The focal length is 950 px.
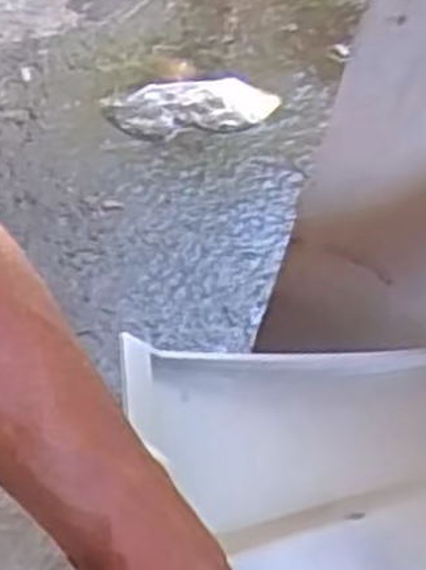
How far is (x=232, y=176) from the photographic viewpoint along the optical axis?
0.838 meters

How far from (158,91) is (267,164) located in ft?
0.411

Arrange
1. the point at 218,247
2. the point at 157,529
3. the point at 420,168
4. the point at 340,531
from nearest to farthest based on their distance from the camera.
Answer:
the point at 157,529 < the point at 340,531 < the point at 420,168 < the point at 218,247

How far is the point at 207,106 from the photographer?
0.878 meters

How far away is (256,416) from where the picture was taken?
494mm

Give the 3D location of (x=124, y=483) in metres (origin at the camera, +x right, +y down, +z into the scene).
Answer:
(-0.030, 0.067, 0.318)

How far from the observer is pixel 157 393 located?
0.475 m

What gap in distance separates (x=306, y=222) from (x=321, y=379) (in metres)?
0.161

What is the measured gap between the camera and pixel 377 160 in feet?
1.979

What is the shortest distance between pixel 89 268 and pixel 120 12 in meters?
0.308

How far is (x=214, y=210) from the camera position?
0.819 meters

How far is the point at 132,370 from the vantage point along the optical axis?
463 mm

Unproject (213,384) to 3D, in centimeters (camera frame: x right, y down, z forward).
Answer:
(0.0, 5.2, 49.4)

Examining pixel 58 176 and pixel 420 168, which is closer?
pixel 420 168

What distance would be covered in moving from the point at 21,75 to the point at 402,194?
436 millimetres

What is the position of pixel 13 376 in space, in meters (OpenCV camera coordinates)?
(-0.065, 0.030, 0.303)

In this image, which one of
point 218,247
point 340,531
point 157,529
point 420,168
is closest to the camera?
point 157,529

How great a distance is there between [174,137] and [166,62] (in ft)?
0.303

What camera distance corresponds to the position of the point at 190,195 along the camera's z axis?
2.701 ft

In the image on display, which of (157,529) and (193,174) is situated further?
(193,174)

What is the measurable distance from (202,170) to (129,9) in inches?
8.66

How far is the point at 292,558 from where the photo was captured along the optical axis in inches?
18.23

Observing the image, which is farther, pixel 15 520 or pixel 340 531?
pixel 15 520
